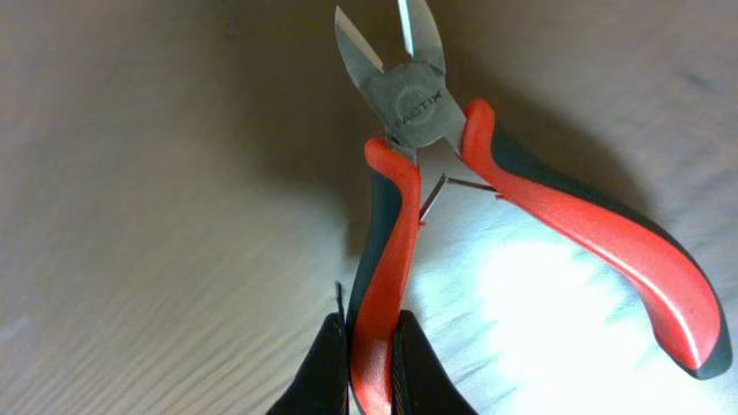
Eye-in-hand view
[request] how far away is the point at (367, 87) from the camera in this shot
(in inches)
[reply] 3.3 inches.
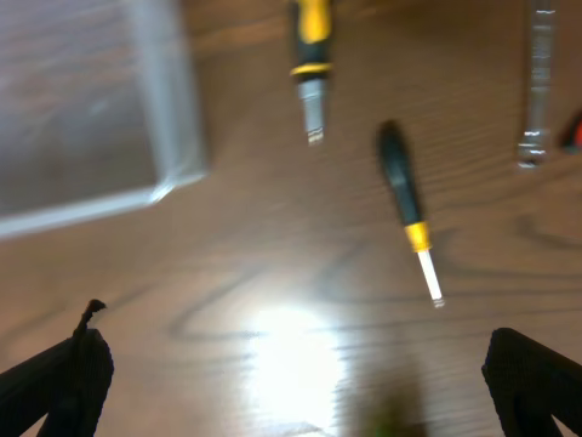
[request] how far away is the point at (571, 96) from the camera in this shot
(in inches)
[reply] 11.6 inches.
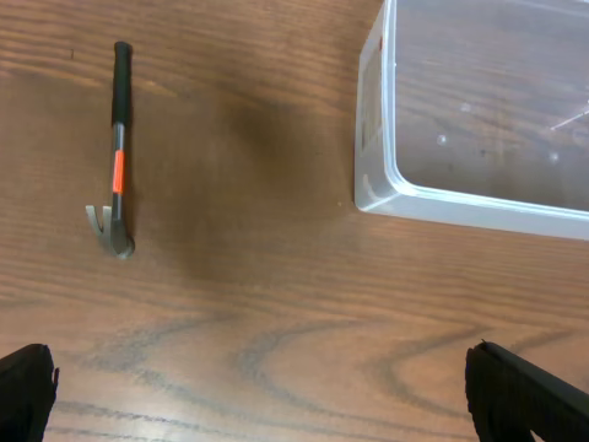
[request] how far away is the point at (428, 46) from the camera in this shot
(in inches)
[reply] 16.0 inches.
